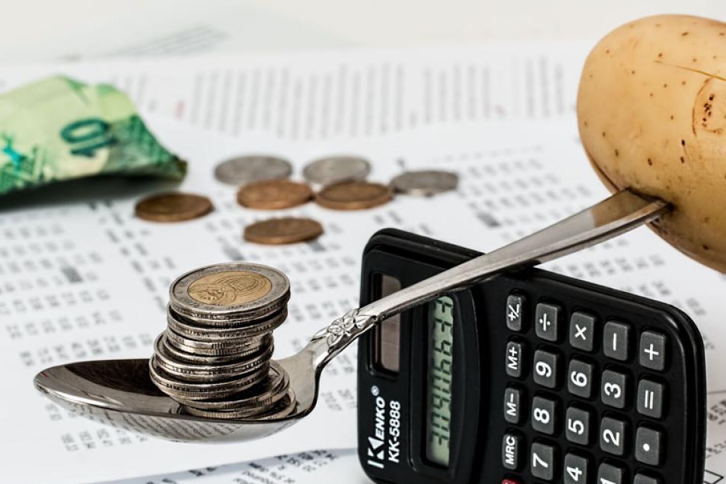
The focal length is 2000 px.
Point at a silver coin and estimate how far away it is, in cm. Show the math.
Pixel: (227, 329)
Edges: (169, 328), (279, 325)
Apparent size = sqrt((279 - 169)**2 + (328 - 325)**2) = 110 px
True size ~ 2.3 cm
Distance from the camera = focal length * true size / apparent size = 2000 * 2.3 / 110 = 41.8 cm
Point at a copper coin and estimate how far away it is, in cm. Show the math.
Pixel: (282, 230)
Edges: (243, 233), (323, 228)
Apparent size = sqrt((323 - 243)**2 + (233 - 228)**2) = 80 px
True size ~ 2.4 cm
Distance from the camera = focal length * true size / apparent size = 2000 * 2.4 / 80 = 60.0 cm
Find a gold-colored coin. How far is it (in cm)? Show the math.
Pixel: (229, 288)
Edges: (186, 291), (270, 284)
Apparent size = sqrt((270 - 186)**2 + (291 - 284)**2) = 84 px
True size ~ 1.8 cm
Distance from the camera = focal length * true size / apparent size = 2000 * 1.8 / 84 = 42.9 cm
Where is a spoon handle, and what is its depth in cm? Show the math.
Pixel: (493, 265)
Edges: (306, 346), (658, 200)
Apparent size = sqrt((658 - 306)**2 + (346 - 200)**2) = 381 px
True size ~ 8.2 cm
Distance from the camera = focal length * true size / apparent size = 2000 * 8.2 / 381 = 43.0 cm
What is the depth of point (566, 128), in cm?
69.5
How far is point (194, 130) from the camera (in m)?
0.701
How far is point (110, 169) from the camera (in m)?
0.638
